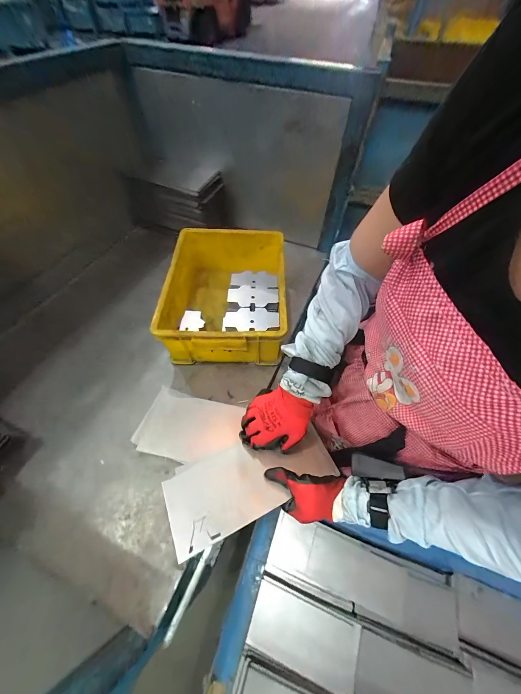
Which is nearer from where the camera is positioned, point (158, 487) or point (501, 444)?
point (501, 444)

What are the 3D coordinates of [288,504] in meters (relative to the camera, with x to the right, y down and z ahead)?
(0.045, 0.251, 0.406)

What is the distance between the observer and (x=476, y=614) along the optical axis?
0.712 m

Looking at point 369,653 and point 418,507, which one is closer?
point 418,507

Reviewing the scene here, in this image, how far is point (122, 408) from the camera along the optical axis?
1.703ft

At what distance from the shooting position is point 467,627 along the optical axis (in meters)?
0.691

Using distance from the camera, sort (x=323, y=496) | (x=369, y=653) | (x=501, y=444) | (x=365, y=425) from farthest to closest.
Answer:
(x=369, y=653) > (x=365, y=425) > (x=323, y=496) > (x=501, y=444)

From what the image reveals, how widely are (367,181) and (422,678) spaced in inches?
69.08

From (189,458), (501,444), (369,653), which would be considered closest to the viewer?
(501,444)

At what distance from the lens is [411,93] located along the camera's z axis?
1006mm

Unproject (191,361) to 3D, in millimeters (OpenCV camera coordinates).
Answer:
(-159, 33, 587)

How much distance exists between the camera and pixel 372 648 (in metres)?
0.627

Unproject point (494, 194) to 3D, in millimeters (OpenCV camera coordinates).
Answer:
(158, -103, 173)

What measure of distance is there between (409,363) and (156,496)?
1.468 feet

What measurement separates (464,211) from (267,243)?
53.6cm

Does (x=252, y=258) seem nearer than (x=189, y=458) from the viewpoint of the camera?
No

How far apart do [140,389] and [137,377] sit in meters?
0.034

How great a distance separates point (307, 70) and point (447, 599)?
1380 millimetres

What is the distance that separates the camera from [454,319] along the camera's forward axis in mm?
202

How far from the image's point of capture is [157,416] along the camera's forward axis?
50.9 cm

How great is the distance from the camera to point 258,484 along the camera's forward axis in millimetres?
435

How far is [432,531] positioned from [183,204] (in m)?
0.901

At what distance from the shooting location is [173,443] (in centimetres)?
48.2
